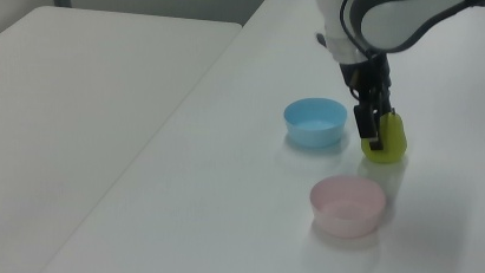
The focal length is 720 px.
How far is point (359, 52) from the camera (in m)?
1.092
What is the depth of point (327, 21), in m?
1.087
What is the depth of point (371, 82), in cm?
113.2
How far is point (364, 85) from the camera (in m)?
1.137
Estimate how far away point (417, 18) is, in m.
0.932
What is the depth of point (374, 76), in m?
1.127
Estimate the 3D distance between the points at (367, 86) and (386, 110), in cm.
13.5
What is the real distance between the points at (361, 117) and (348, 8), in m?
0.180
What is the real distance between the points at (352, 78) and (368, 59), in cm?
3.8
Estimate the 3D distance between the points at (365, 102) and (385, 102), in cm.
11.7
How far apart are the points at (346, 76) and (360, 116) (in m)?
0.068
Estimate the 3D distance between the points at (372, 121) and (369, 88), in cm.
5.2
